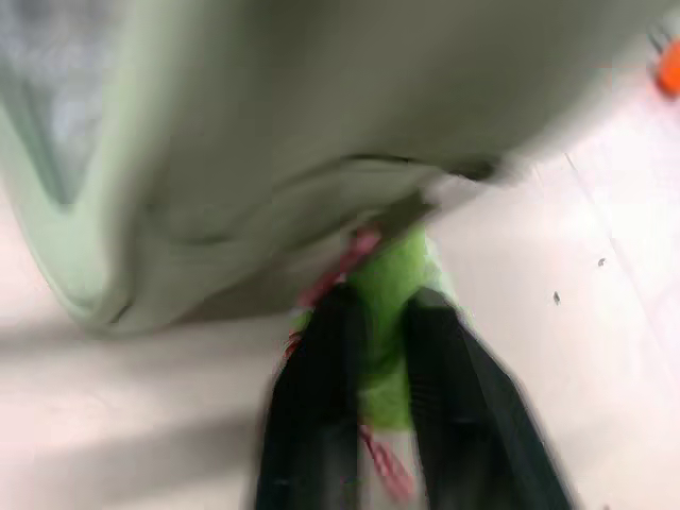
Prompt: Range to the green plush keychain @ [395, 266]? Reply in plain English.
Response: Relative to the camera, the green plush keychain @ [395, 266] sits at a depth of 8.8 cm.

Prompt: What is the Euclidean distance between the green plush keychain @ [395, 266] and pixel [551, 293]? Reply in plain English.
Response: The estimated distance from pixel [551, 293] to the green plush keychain @ [395, 266] is 12.6 cm.

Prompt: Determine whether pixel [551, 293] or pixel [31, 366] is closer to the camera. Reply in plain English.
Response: From the camera's viewpoint, the closer of pixel [551, 293] and pixel [31, 366] is pixel [31, 366].

